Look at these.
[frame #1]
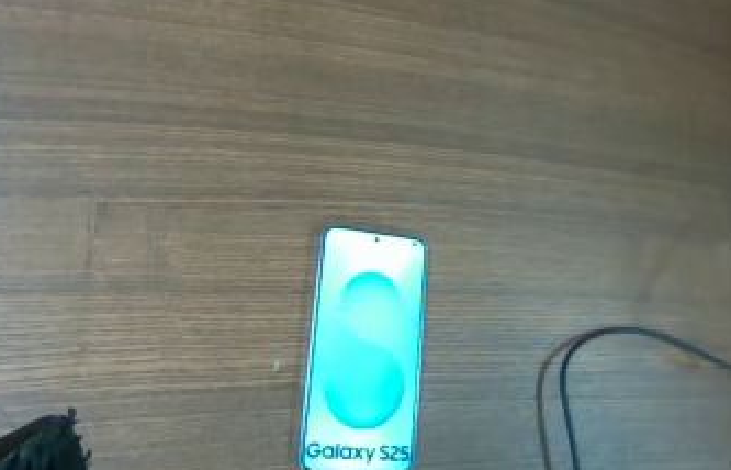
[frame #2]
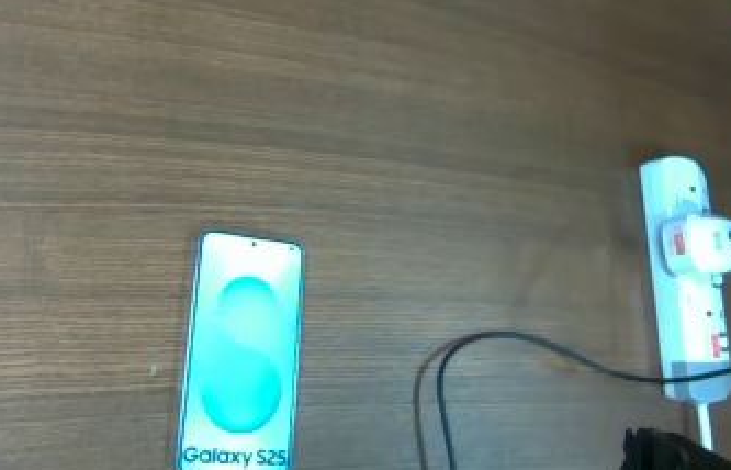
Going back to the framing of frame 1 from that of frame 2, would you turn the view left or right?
Left.
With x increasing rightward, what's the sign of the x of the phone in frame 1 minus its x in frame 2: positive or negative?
Positive.
